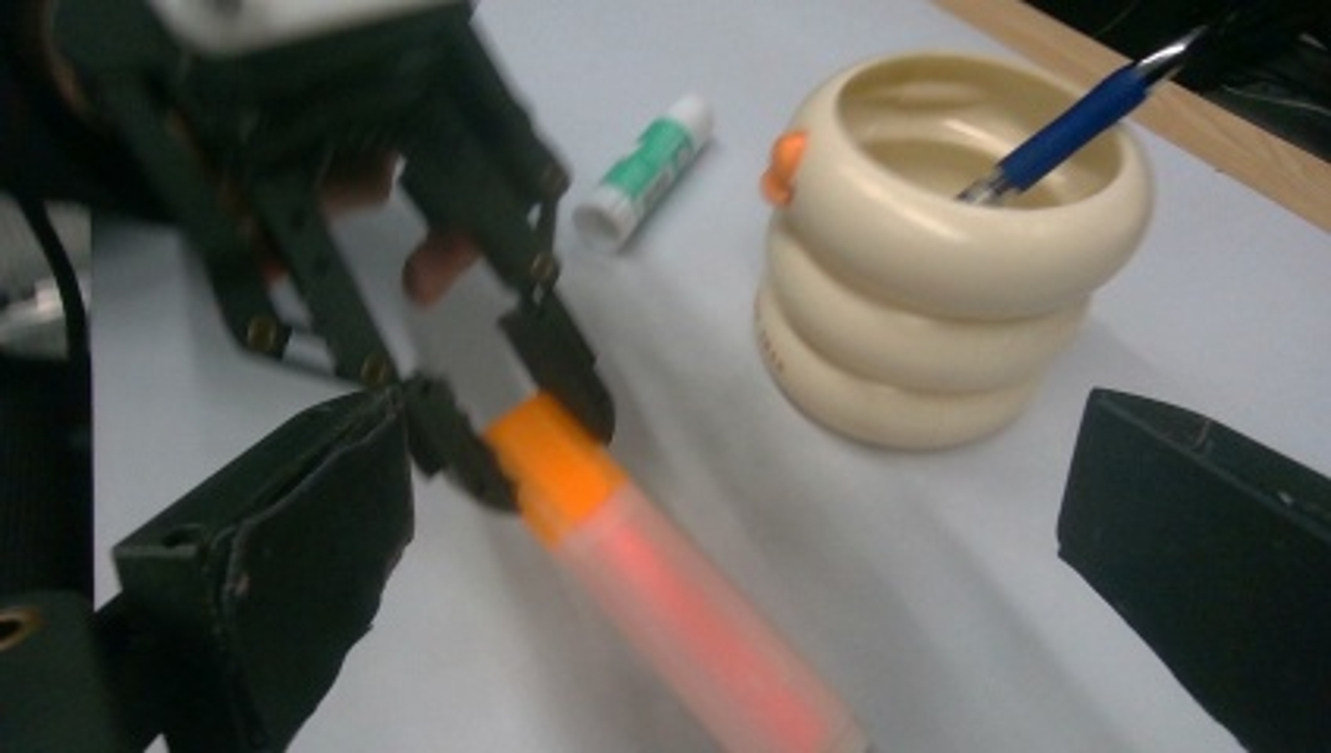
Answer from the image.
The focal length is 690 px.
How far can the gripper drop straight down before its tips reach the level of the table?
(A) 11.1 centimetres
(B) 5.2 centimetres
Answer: (A)
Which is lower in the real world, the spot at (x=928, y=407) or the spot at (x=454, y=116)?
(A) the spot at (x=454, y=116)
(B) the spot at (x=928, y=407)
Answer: (B)
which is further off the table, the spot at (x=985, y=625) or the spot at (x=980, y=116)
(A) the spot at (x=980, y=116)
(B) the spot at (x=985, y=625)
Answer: (A)
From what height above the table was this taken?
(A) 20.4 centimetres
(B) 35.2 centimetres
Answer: (A)
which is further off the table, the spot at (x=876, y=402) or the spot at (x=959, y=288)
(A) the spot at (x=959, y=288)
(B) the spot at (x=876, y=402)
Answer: (A)
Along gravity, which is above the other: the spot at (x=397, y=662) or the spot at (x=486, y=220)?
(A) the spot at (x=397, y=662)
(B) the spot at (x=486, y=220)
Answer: (B)
